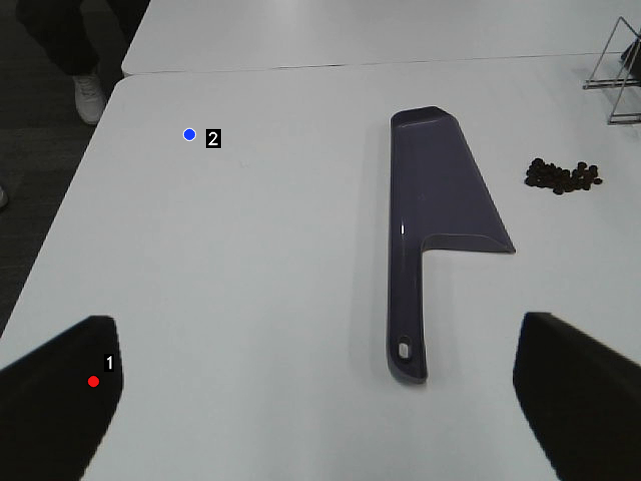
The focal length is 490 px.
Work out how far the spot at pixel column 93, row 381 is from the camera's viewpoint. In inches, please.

4.2 in.

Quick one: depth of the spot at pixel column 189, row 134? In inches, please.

23.2 in.

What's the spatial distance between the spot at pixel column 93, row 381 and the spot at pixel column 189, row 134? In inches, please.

20.2 in.

